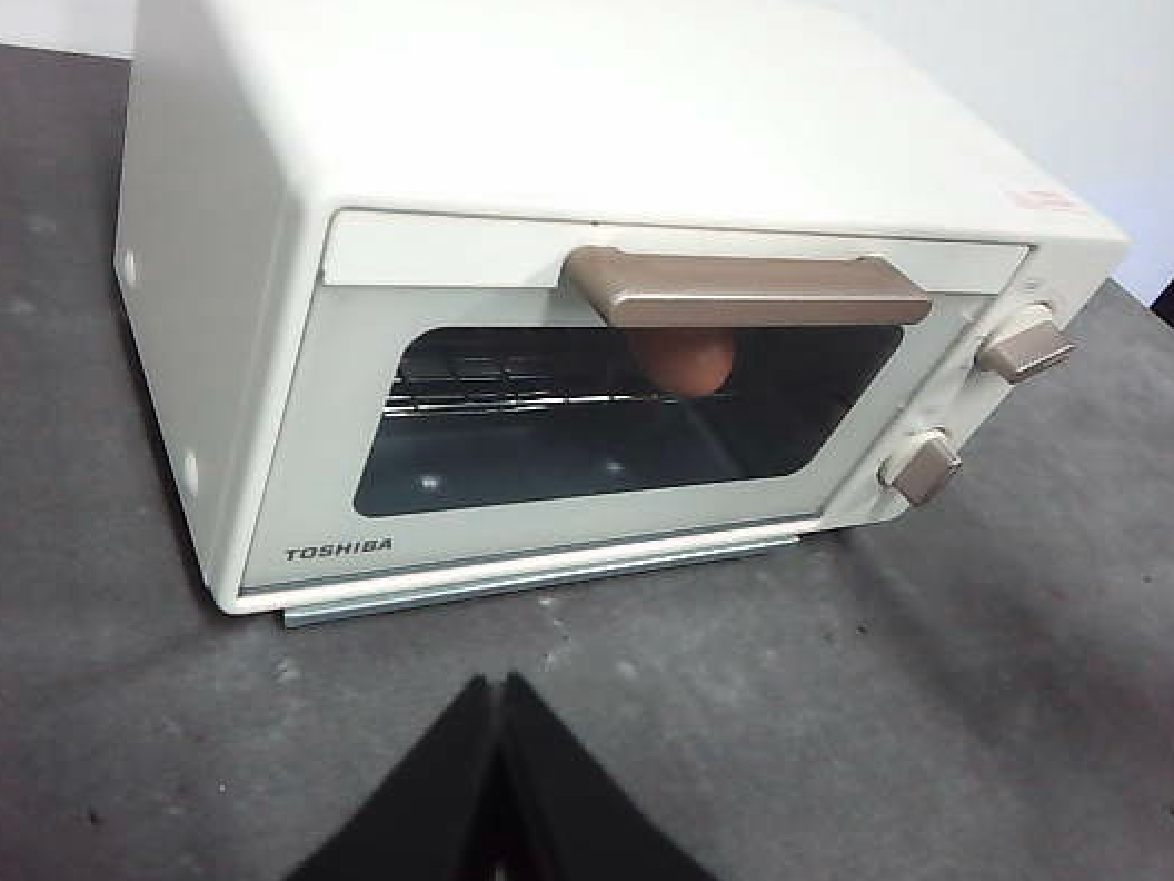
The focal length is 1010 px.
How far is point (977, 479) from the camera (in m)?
0.655
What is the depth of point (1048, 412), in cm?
75.3
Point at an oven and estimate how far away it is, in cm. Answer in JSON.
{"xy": [550, 127], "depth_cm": 31.5}
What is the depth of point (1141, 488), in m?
0.716
